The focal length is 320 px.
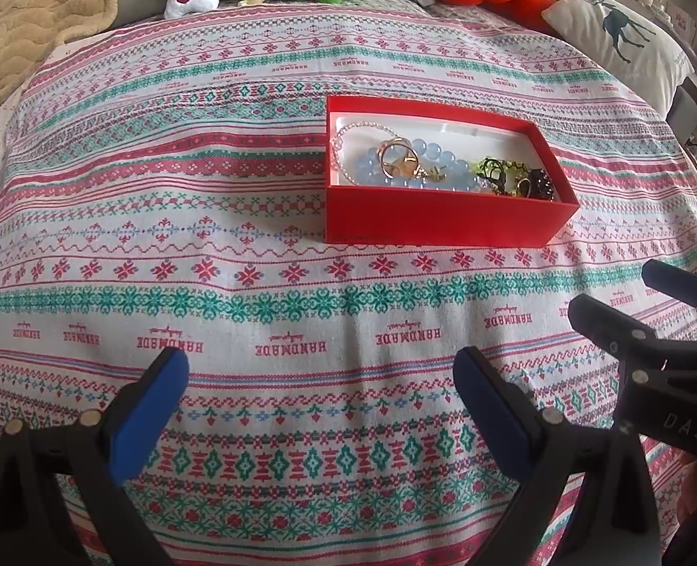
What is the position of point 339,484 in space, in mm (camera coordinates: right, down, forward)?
(-2, 103, 138)

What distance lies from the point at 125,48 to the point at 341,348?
1.617ft

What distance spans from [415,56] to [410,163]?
25.0cm

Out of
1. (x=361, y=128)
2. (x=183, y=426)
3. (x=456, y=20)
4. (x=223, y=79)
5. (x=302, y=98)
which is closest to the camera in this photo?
(x=183, y=426)

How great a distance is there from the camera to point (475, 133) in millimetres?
215

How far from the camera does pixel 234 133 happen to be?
0.232 metres

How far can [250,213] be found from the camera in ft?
0.692

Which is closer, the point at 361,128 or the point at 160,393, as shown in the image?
the point at 160,393

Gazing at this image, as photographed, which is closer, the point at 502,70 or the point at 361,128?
the point at 361,128

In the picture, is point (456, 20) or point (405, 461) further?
point (456, 20)

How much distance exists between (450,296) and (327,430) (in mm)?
110

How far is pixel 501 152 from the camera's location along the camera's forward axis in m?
0.215

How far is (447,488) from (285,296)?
0.486ft

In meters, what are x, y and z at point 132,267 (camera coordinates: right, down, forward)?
(-0.137, -0.008, 0.168)

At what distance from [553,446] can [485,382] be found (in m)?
0.033

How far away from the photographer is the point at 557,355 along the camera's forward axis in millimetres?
182

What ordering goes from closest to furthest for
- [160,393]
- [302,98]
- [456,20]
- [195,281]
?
[160,393] < [195,281] < [302,98] < [456,20]

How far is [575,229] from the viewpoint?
0.227 meters

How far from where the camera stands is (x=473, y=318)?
0.626ft

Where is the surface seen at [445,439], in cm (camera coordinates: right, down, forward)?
(5.6, 8.8, 15.6)

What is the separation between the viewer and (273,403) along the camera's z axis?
15.8 cm

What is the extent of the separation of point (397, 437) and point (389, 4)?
0.708 m

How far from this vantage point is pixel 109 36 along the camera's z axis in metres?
0.267
